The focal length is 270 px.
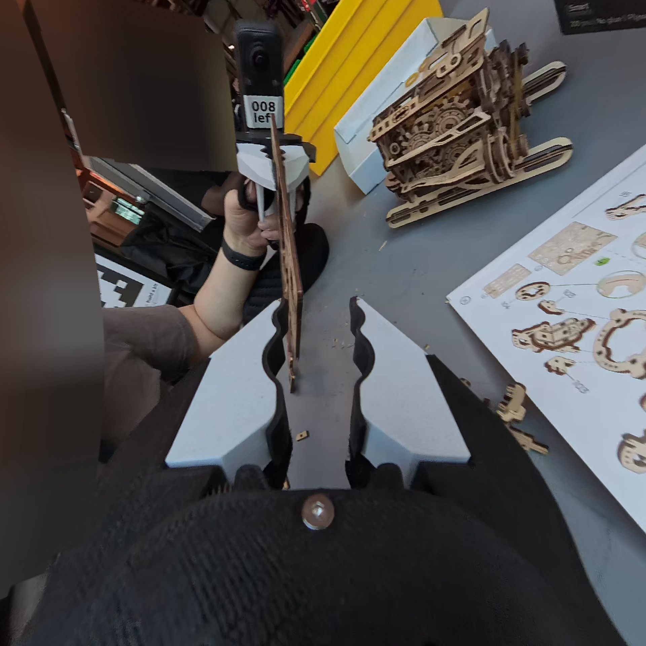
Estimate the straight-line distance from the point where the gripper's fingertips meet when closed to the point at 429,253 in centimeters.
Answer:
12.3

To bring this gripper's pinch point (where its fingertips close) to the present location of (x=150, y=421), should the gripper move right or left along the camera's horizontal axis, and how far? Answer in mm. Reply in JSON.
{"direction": "left", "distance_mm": 44}

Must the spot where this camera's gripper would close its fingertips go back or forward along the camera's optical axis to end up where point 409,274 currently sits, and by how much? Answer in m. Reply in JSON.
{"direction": "forward", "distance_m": 0.078}

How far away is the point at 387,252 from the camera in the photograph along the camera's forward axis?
10.44 inches

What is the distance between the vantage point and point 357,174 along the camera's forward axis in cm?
31.7

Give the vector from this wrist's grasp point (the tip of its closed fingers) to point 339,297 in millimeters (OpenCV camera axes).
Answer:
(19, -15, 139)

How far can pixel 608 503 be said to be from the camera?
0.105m

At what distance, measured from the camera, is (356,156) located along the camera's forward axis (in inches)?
16.11

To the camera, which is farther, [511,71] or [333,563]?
[511,71]

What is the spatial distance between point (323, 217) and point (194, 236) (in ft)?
1.714

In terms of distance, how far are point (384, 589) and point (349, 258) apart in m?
0.294

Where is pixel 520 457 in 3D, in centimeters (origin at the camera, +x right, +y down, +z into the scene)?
(4.6, 3.1, 6.3)

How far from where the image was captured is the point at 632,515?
9.1 cm

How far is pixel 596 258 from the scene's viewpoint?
13.5cm

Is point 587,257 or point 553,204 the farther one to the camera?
point 553,204

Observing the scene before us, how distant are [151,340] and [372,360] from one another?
403 mm

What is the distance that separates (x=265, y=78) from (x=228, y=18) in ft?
21.937

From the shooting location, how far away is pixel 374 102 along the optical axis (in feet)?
1.353

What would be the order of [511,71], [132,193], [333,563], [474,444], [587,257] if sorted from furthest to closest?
[132,193] → [511,71] → [587,257] → [474,444] → [333,563]

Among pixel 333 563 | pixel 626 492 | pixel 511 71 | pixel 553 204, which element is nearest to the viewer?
pixel 333 563

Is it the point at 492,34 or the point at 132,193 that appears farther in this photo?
the point at 132,193

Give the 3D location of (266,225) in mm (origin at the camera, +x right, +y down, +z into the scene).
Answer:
(-64, -110, 307)

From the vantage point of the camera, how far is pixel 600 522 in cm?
10.5

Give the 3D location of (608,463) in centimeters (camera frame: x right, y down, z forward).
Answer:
(10.4, 5.1, 9.9)

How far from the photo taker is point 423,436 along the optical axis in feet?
0.221

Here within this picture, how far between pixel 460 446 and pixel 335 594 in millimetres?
41

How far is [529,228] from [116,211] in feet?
21.033
